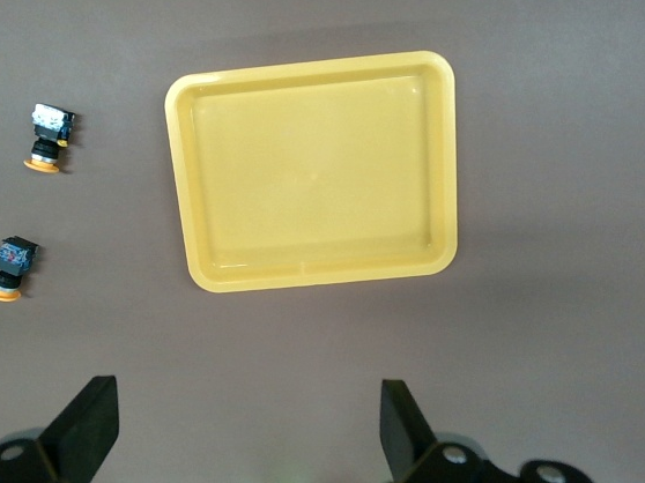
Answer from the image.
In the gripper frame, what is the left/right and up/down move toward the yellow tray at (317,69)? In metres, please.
Right: 0.052 m / up: 0.196 m.
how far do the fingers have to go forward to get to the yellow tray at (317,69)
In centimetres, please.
36.9 cm.
